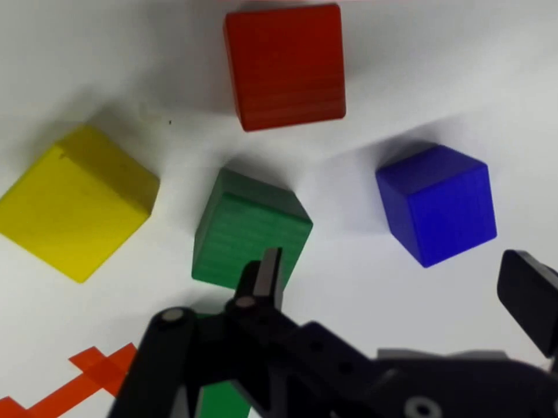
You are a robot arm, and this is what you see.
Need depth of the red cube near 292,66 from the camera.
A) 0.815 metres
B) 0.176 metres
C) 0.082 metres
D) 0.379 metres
B
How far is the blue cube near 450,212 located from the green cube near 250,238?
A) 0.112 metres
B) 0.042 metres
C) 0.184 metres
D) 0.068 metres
A
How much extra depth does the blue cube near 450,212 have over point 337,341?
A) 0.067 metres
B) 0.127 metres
B
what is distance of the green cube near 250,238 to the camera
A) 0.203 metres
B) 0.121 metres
A
